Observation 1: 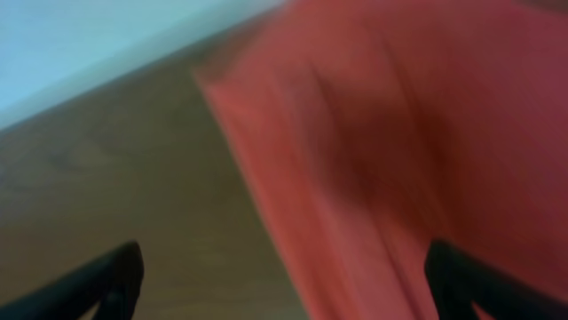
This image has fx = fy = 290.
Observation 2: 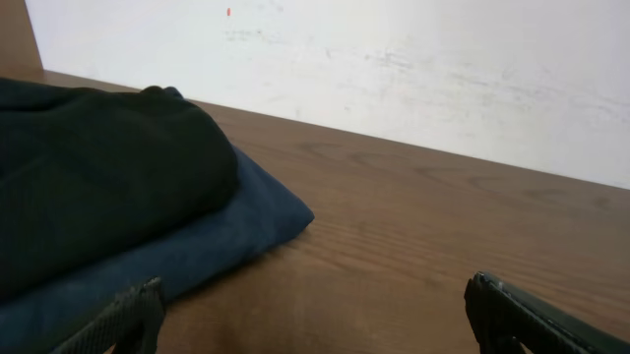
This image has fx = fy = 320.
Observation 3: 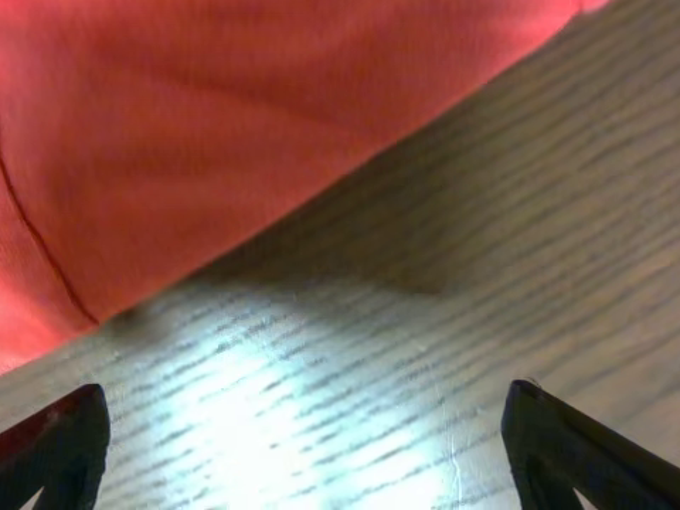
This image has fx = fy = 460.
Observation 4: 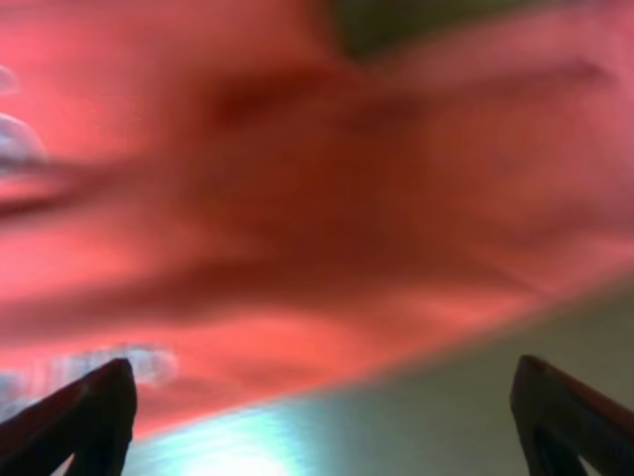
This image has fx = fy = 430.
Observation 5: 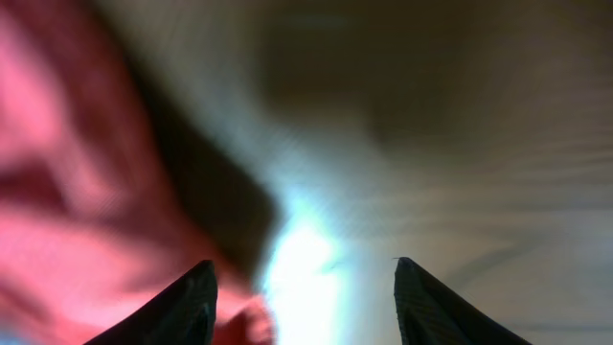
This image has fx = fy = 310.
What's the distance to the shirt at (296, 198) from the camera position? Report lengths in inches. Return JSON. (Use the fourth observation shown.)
{"value_in": 6.8}
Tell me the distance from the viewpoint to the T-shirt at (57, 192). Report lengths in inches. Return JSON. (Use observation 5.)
{"value_in": 5.1}
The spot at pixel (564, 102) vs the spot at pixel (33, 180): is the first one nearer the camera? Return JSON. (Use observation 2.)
{"value": false}
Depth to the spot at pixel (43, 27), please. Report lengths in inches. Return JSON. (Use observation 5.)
{"value_in": 4.4}
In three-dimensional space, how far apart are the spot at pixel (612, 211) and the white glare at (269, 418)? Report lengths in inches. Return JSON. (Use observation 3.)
{"value_in": 4.2}
